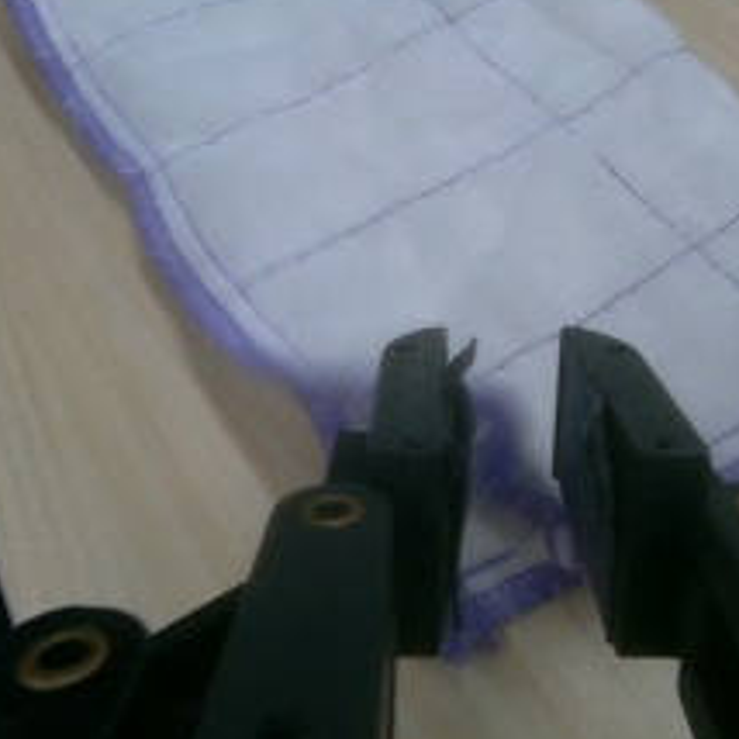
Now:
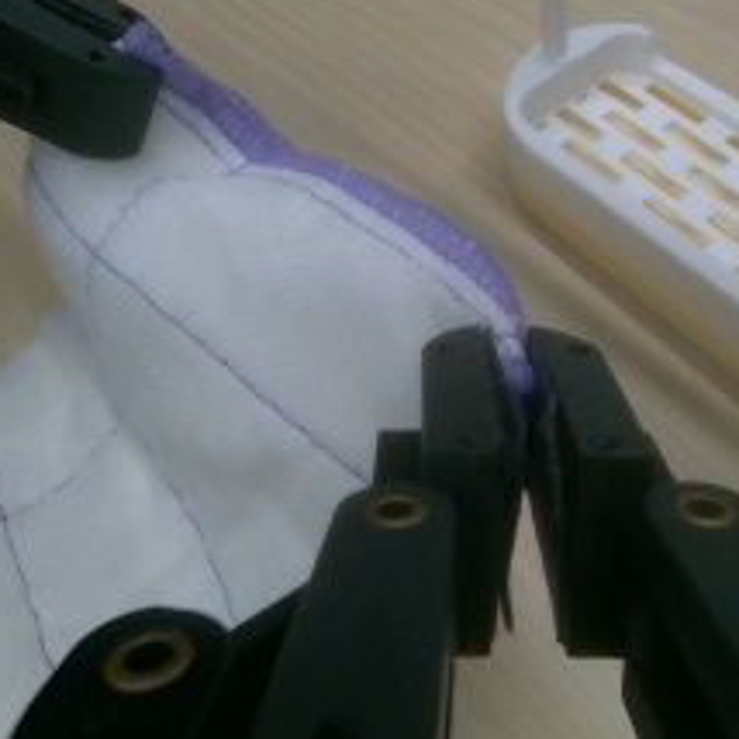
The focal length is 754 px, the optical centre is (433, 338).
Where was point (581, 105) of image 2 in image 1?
out of view
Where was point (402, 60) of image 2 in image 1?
out of view
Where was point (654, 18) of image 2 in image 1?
out of view
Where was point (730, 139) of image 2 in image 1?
out of view
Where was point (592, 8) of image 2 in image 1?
out of view
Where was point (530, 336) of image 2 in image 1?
on the gripper
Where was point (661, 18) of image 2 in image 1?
out of view
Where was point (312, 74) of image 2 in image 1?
out of view
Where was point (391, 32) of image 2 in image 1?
out of view
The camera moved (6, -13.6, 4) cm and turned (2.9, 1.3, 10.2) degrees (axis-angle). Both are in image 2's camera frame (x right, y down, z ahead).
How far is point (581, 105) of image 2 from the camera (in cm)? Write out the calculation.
Match in image 1: out of view, so can't triangulate
Depth by eye ≈ 22.8 cm
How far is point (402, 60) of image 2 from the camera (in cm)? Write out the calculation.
Match in image 1: out of view, so can't triangulate
Depth by eye ≈ 26.5 cm
